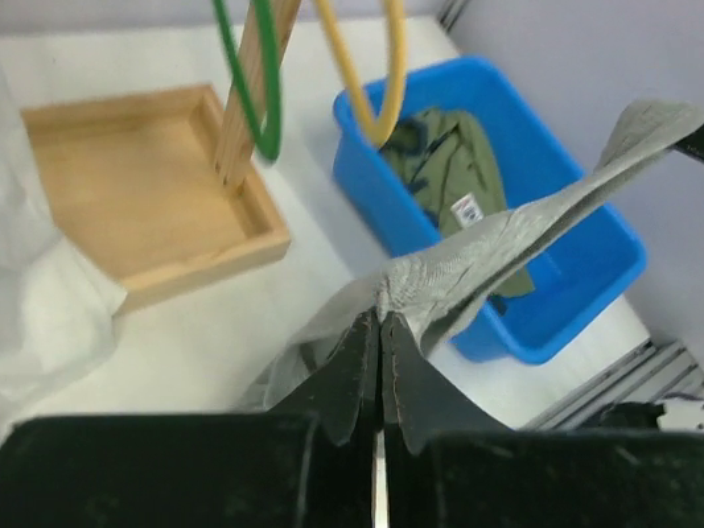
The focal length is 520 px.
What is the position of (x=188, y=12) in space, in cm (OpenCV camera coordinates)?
(-23.5, -36.1, 74.4)

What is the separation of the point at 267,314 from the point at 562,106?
2.070 ft

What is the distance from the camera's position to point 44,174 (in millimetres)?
577

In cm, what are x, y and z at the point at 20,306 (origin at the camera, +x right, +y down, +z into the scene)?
(-28.1, 3.6, 44.8)

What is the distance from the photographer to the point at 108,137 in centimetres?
62.5

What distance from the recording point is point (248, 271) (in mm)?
615

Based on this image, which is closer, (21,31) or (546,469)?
(546,469)

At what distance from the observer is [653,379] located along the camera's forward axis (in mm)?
760

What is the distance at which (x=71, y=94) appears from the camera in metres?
0.639

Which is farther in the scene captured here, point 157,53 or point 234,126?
point 157,53

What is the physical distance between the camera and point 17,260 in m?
0.426

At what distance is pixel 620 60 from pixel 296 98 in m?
0.502

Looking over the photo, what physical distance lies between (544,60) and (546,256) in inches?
13.94

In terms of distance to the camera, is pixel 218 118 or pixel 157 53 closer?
pixel 218 118

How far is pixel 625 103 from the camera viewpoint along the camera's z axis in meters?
0.782

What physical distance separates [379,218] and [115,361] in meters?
0.349

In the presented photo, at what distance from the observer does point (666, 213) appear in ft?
2.547

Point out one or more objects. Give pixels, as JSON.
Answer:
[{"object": "green hanger", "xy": [259, 74]}]
